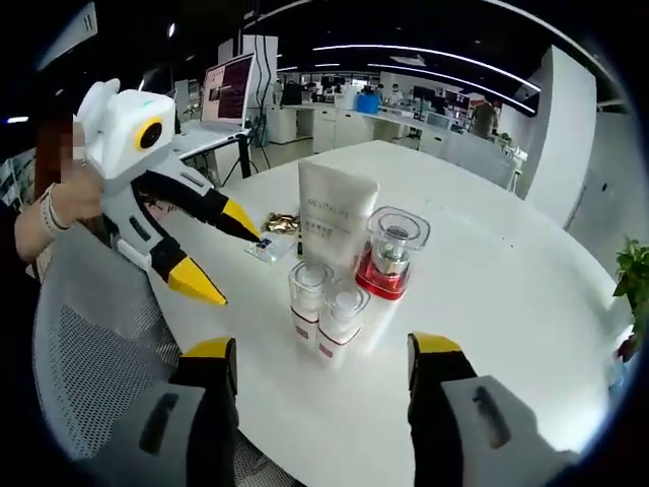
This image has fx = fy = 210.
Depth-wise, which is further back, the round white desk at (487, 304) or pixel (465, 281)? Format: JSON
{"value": "pixel (465, 281)"}
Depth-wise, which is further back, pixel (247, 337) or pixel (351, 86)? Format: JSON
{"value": "pixel (351, 86)"}
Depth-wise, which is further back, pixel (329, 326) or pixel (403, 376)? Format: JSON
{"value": "pixel (403, 376)"}
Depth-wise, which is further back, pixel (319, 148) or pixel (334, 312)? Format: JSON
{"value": "pixel (319, 148)"}
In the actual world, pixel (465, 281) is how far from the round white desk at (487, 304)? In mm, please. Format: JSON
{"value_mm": 58}
